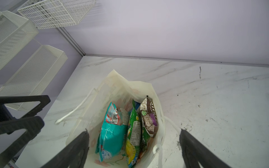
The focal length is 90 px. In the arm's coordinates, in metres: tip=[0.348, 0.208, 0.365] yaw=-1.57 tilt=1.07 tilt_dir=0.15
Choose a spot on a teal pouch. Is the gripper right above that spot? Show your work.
Teal pouch: at (113, 131)
Going straight down, the gripper lands at: (151, 142)
Error right in the image ~ -0.089 m
Error up in the image ~ 0.023 m
Image right, in the arm's axes = (cos(yaw), sin(yaw)) = (cos(-1.57), sin(-1.57)) = (0.001, -1.000)
Image up, in the arm's axes = (-sin(yaw), cos(yaw)) = (1.000, 0.001)
Move = error right * image right + error up * image up = -0.089 * (0.001, -1.000) + 0.023 * (1.000, 0.001) = (0.023, 0.089) m
Target = tip + move = (0.348, 0.208) + (0.023, 0.089) = (0.371, 0.297) m
Distance to move = sqrt(0.023**2 + 0.089**2) = 0.092 m
Lined up (within 0.02 m)? 0.092 >= 0.02, so no
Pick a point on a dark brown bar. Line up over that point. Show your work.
Dark brown bar: at (149, 117)
Going straight down, the gripper lands at: (151, 142)
Error right in the image ~ 0.003 m
Error up in the image ~ 0.056 m
Image right, in the arm's axes = (cos(yaw), sin(yaw)) = (cos(-1.57), sin(-1.57)) = (0.001, -1.000)
Image up, in the arm's axes = (-sin(yaw), cos(yaw)) = (1.000, 0.001)
Move = error right * image right + error up * image up = 0.003 * (0.001, -1.000) + 0.056 * (1.000, 0.001) = (0.056, -0.003) m
Target = tip + move = (0.348, 0.208) + (0.056, -0.003) = (0.404, 0.205) m
Distance to move = sqrt(0.056**2 + (-0.003)**2) = 0.056 m
Lined up before moving (within 0.02 m)? 0.056 >= 0.02, so no
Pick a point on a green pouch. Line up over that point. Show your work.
Green pouch: at (134, 126)
Going straight down, the gripper lands at: (151, 142)
Error right in the image ~ -0.041 m
Error up in the image ~ 0.036 m
Image right, in the arm's axes = (cos(yaw), sin(yaw)) = (cos(-1.57), sin(-1.57)) = (0.001, -1.000)
Image up, in the arm's axes = (-sin(yaw), cos(yaw)) = (1.000, 0.001)
Move = error right * image right + error up * image up = -0.041 * (0.001, -1.000) + 0.036 * (1.000, 0.001) = (0.036, 0.041) m
Target = tip + move = (0.348, 0.208) + (0.036, 0.041) = (0.384, 0.249) m
Distance to move = sqrt(0.036**2 + 0.041**2) = 0.055 m
Lined up before moving (within 0.02 m)? 0.055 >= 0.02, so no
